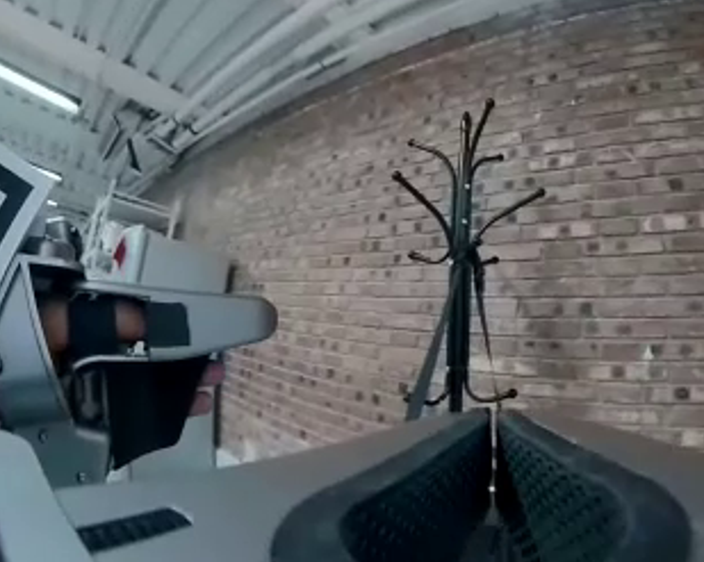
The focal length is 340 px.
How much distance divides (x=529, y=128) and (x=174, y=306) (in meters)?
1.18

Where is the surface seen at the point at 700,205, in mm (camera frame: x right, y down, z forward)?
(893, -182, 578)

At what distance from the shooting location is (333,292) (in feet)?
5.08

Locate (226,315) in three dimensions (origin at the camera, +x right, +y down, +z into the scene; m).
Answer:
(-0.068, 0.019, 0.198)

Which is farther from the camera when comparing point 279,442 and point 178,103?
point 178,103

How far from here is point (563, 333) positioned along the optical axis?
83.6cm

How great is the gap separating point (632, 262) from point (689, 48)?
0.79 meters

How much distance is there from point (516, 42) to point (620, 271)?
103.8cm

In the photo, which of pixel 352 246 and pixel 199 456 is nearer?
pixel 352 246

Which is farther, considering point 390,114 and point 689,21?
point 390,114

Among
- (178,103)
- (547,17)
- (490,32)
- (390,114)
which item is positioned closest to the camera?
(547,17)

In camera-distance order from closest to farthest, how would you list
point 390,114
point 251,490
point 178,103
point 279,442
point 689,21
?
point 251,490
point 689,21
point 390,114
point 279,442
point 178,103

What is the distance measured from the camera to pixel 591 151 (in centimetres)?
82.5

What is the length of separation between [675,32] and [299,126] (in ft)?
6.55

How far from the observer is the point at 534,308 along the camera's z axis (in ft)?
2.98

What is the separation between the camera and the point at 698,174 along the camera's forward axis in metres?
0.58

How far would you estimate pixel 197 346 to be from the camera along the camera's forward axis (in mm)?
187

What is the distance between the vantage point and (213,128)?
2712mm

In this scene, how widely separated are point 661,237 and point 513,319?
0.50 m

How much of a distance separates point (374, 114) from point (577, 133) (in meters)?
1.00

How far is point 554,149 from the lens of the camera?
915 millimetres

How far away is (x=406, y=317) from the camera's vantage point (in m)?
1.24

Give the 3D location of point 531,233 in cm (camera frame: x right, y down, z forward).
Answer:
(53.7, -14.1, 94.2)
